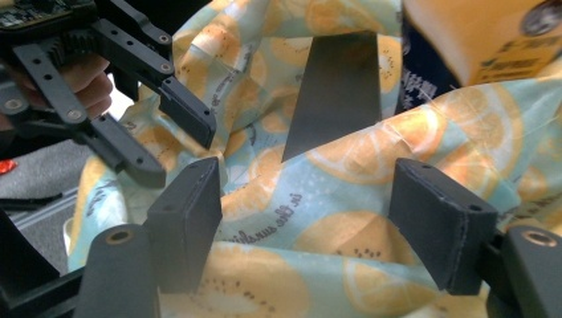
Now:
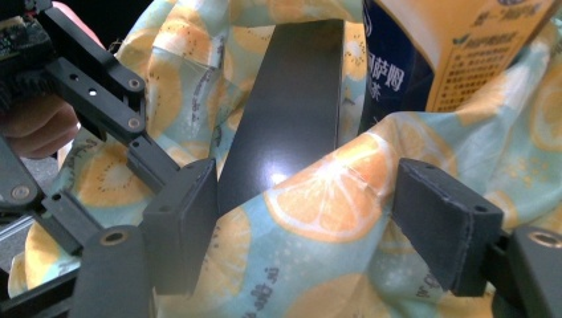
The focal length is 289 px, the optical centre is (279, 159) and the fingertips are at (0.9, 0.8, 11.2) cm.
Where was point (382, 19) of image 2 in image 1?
[418, 40]
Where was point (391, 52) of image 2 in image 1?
[425, 69]
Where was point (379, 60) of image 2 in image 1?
[413, 76]
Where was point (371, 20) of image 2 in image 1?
[410, 41]
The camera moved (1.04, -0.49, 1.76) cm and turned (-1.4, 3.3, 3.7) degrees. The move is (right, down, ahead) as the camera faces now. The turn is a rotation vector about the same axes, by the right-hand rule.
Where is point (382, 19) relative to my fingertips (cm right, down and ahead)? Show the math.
In image 1: (418, 40)
Lens distortion: small, but the point shifts too little to triangulate reliably
Depth by eye ≈ 9.3 cm
Right of the camera = (x − centre x) × depth / focal length = (382 − 279) × 9.3 / 289 = 3.3 cm
Down from the camera = (y − centre y) × depth / focal length = (19 − 159) × 9.3 / 289 = -4.5 cm
Offset = (right, down, depth) − fingertips = (3.3, -4.5, 9.3) − (0.9, 0.8, 11.2) = (2.4, -5.3, -1.9) cm
Would closing now pinch that exact spot? no
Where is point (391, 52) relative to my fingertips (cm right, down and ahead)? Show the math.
In image 1: (425, 69)
Lens distortion: small
Corrected for the turn = (425, 69) rotated by (1.4, -3.3, -3.7) degrees = (400, 55)
Disparity in x = 400 − 391 = 9 px, too small to triangulate
Depth by eye ≈ 9.9 cm
Right of the camera = (x − centre x) × depth / focal length = (391 − 279) × 9.9 / 289 = 3.8 cm
Down from the camera = (y − centre y) × depth / focal length = (52 − 159) × 9.9 / 289 = -3.7 cm
Offset = (right, down, depth) − fingertips = (3.8, -3.7, 9.9) − (0.9, 0.8, 11.2) = (2.9, -4.5, -1.3) cm
Would closing now pinch that exact spot? no
